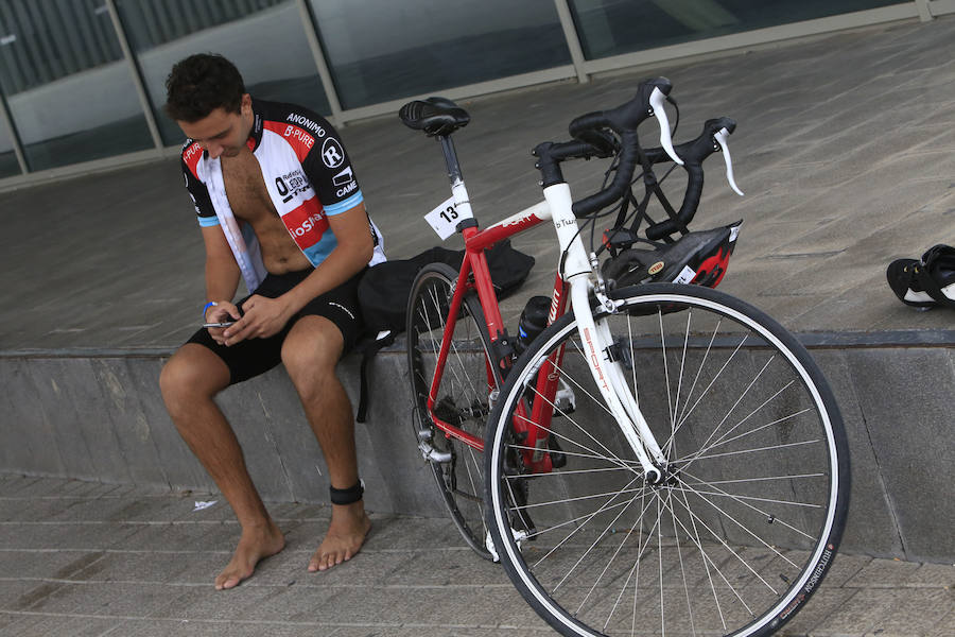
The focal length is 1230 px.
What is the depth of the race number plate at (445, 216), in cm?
338.1
